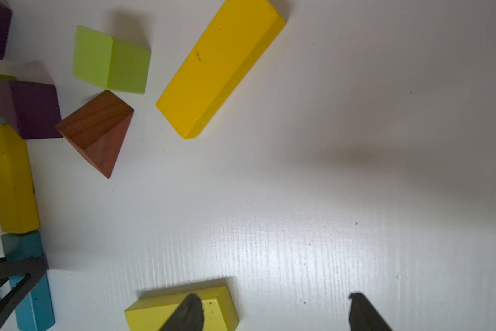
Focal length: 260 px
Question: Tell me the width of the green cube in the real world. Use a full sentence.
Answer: To fit around the green cube, the fingers should spread 2.9 cm.

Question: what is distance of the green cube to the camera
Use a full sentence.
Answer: From the viewpoint of this photo, the green cube is 15.5 cm away.

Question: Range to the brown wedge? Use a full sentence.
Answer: Measured from the camera, the brown wedge is 17.5 cm away.

